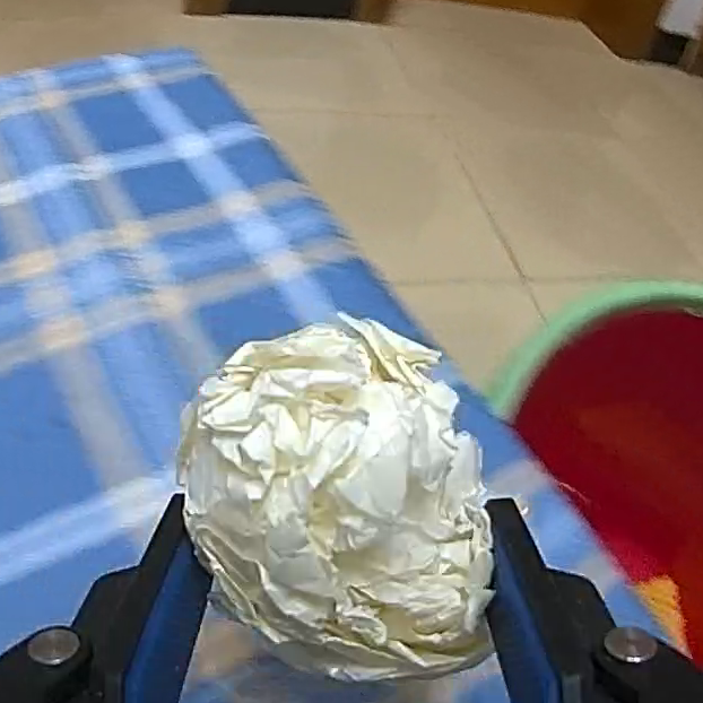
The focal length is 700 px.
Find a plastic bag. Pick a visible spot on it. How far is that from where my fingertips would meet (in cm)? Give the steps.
Where the fingertips would meet: pixel (351, 515), depth: about 13.1 cm
Plastic bag: pixel (338, 528), depth: about 8.8 cm
Forward = object depth - fingertip depth = 8.8 - 13.1 = -4.3 cm
Right of the fingertips: about -0.2 cm
Down from the fingertips: about -1.0 cm
Straight-line distance = sqrt(forward^2 + right^2 + down^2) = sqrt((-4.3)^2 + (-0.2)^2 + (-1.0)^2) = 4.4 cm
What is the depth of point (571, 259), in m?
1.216
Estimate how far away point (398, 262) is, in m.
1.119
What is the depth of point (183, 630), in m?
0.090
